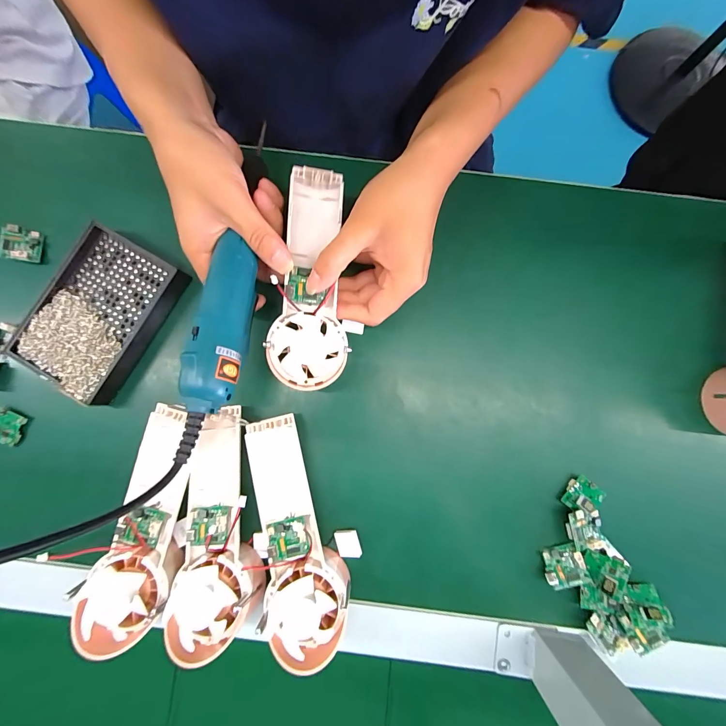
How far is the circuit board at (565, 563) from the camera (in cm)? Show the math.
Edges: (559, 544), (570, 588)
Real size ≈ 3.8 cm
Size in pixels = √((570 − 559)² + (588 − 544)²) = 45 px
Focal length ≈ 330 px
Distance = focal length × real size / size in pixels = 330 × 3.8 / 45 = 27.9 cm
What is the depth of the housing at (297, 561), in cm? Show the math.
Edges: (290, 413), (307, 676)
Real size ≈ 21.2 cm
Size in pixels = √((307 − 290)² + (676 − 413)²) = 264 px
Distance = focal length × real size / size in pixels = 330 × 21.2 / 264 = 26.5 cm
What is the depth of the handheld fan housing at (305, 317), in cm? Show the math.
Edges: (306, 166), (306, 390)
Real size ≈ 18.2 cm
Size in pixels = 390 − 166 = 224 px
Distance = focal length × real size / size in pixels = 330 × 18.2 / 224 = 26.8 cm
